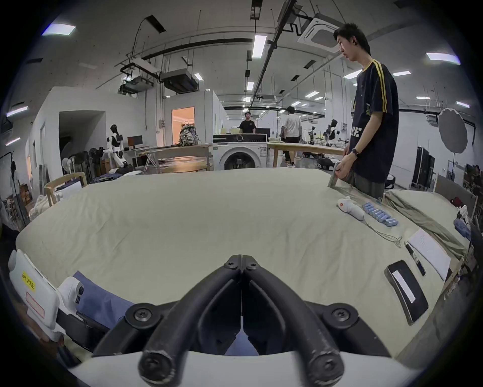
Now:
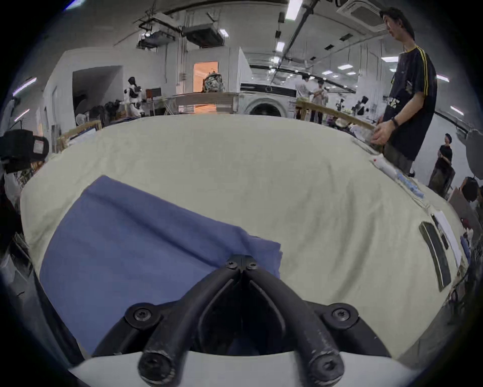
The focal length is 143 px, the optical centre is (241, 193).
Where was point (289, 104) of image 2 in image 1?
[260, 149]
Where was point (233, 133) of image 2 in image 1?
[203, 207]
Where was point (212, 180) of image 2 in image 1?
[183, 274]
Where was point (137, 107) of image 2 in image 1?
[120, 156]
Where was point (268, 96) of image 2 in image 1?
[240, 145]
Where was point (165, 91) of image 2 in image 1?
[146, 139]
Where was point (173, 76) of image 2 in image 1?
[153, 123]
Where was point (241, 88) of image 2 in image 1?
[214, 140]
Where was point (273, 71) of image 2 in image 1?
[246, 110]
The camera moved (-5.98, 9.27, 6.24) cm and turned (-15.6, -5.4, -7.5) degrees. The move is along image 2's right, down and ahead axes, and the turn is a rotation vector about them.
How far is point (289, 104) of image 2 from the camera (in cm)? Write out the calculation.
In image 1: (260, 149)
Lens distortion: too large to triangulate
Estimated depth ≈ 121.2 cm
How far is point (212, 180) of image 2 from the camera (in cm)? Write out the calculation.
In image 1: (183, 274)
Lens distortion: too large to triangulate
Estimated depth ≈ 21.8 cm
